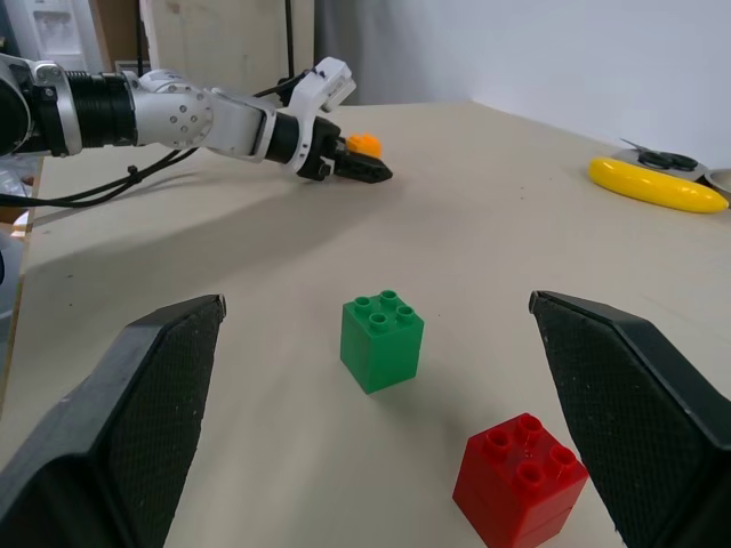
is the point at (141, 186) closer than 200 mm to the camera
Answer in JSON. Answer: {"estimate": false}
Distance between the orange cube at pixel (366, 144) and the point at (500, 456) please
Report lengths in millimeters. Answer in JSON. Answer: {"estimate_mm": 405}
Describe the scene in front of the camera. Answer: A pale tabletop stretches away between two dark gripper fingers, with a few colourful items spread across it. A white and black robot arm reaches in from the left, and a plain pale wall stands behind the table on the right.
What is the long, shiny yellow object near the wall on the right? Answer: It looks like a toy banana.
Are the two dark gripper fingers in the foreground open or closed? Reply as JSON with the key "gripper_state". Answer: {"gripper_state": "open"}
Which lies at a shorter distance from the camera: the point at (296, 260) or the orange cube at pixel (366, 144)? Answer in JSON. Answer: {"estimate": "point at (296, 260)"}
